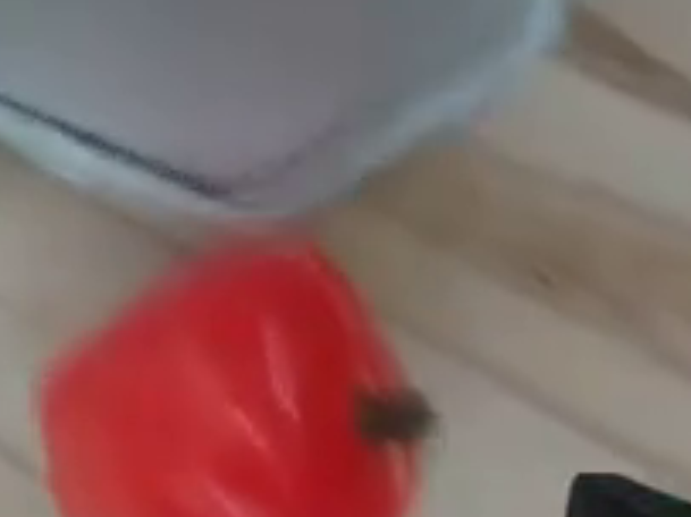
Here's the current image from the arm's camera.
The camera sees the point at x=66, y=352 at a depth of 20 cm.
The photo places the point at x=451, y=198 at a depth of 22 cm.
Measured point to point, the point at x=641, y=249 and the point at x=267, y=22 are 11 cm apart.
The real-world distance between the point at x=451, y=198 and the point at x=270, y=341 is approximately 8 cm.
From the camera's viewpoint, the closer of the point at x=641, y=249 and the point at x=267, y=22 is the point at x=267, y=22.
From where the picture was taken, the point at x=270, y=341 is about 16 cm away.
